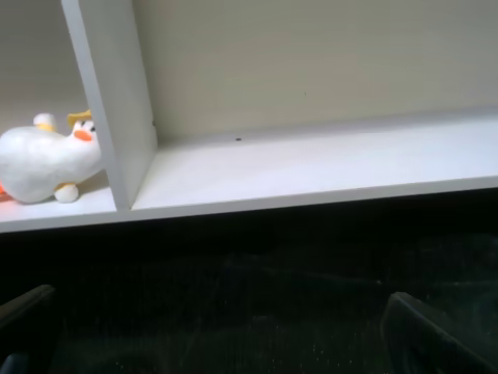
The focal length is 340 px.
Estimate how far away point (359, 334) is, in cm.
27.4
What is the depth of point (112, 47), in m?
0.304
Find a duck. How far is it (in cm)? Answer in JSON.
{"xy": [43, 160], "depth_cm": 31.7}
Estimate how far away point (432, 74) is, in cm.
44.5
